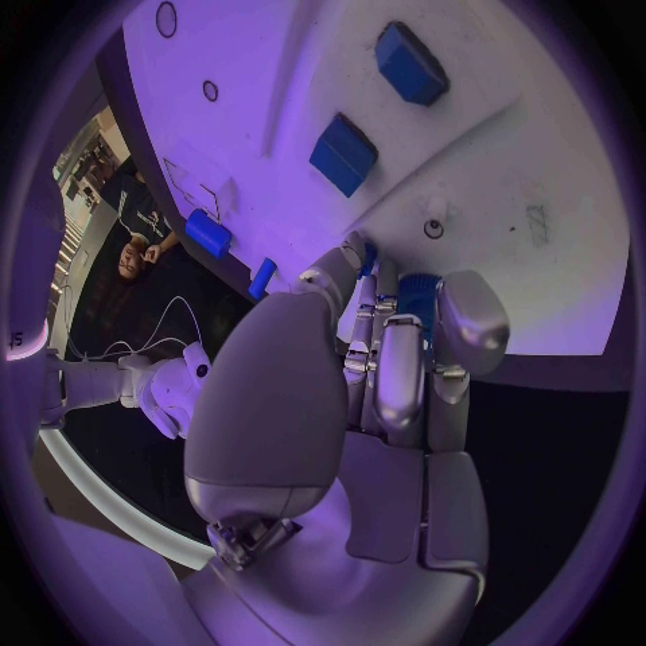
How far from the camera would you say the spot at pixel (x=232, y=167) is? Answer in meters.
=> 0.118
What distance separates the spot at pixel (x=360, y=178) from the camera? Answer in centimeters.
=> 6.4
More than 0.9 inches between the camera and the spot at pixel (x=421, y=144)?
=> yes
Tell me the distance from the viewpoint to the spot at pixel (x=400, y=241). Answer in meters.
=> 0.111
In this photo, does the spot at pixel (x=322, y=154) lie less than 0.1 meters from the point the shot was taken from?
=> yes
